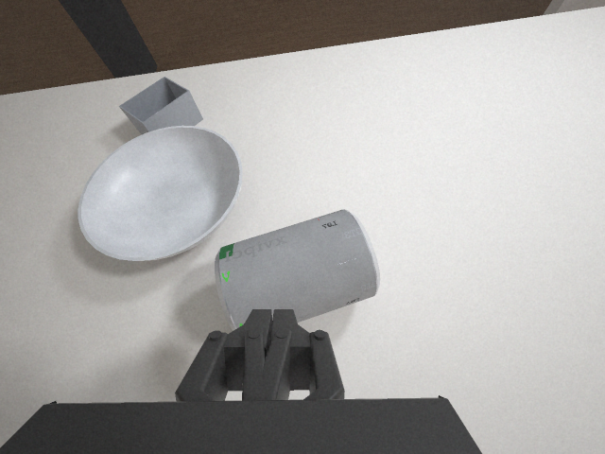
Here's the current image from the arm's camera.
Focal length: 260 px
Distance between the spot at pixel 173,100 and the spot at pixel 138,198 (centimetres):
16
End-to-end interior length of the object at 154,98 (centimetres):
7
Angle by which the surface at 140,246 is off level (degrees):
41
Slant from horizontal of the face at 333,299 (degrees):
64
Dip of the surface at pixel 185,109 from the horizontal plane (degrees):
90
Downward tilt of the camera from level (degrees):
63
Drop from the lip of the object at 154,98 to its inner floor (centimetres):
4
